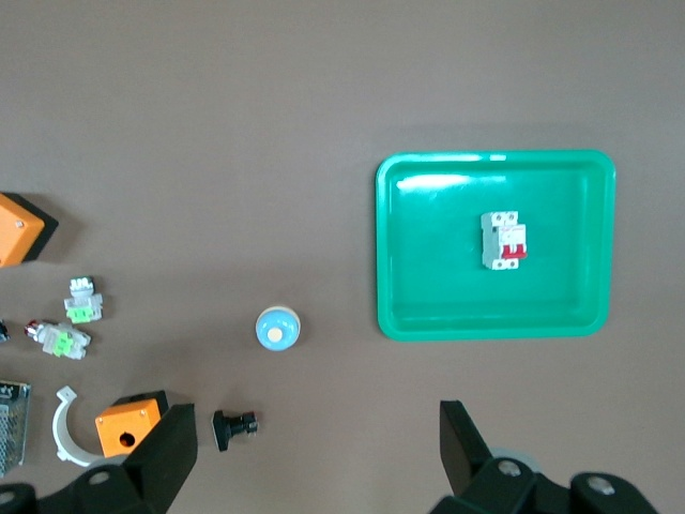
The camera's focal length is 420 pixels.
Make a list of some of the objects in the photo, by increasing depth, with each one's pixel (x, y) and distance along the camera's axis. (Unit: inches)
white circuit breaker: [504, 244]; 21.1 in
orange and black box: [26, 229]; 21.1 in
orange and black box: [124, 424]; 22.0 in
blue round button: [277, 329]; 22.7 in
white circuit breaker: [85, 305]; 22.8 in
small black part: [50, 226]; 22.9 in
white circuit breaker: [62, 339]; 22.9 in
small black part: [225, 428]; 23.9 in
green plastic tray: [434, 284]; 24.0 in
small black part: [161, 397]; 24.2 in
white curved bracket: [67, 449]; 24.3 in

